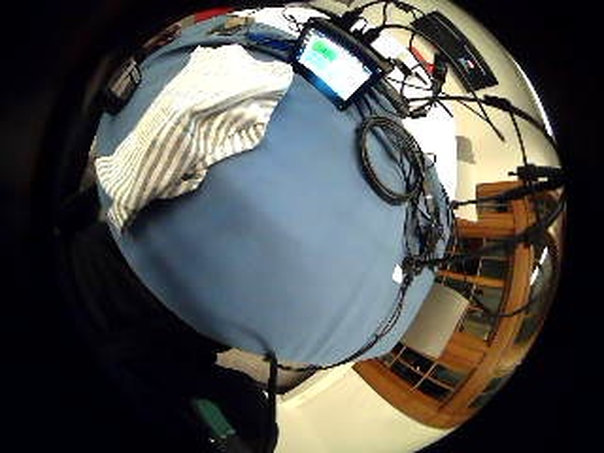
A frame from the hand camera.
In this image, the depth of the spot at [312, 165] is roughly 0.170m.
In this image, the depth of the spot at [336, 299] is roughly 0.176m.
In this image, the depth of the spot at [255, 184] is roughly 0.145m.
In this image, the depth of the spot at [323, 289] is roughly 0.169m.
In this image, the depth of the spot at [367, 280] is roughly 0.199m.
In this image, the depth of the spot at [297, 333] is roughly 0.153m.
